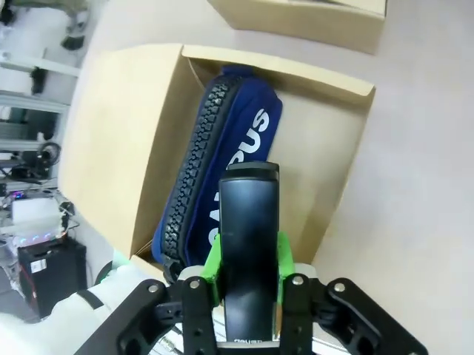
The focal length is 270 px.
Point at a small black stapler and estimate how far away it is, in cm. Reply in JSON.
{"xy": [249, 214], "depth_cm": 11.9}
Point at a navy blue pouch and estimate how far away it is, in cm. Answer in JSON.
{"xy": [230, 141], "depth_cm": 23.4}
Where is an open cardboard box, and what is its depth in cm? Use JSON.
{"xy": [296, 70], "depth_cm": 19.4}
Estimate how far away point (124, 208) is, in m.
0.281
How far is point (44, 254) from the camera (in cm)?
140.6
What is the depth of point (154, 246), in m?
0.235
